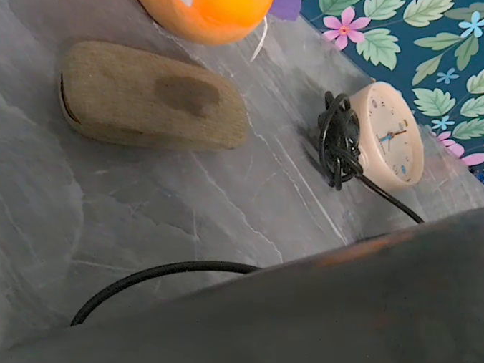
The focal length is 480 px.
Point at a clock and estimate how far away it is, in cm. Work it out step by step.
Position in the image: (389, 132)
Edges: (379, 81), (397, 189)
Span in the image = sqrt((397 - 379)^2 + (189 - 81)^2) = 109 px
Physical span ≈ 13.1 cm
Distance from the camera = focal length * physical span / span in the image = 480 * 13.1 / 109 = 57.7 cm
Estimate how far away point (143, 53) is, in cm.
34.3
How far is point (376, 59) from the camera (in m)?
0.66
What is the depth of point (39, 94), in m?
0.32
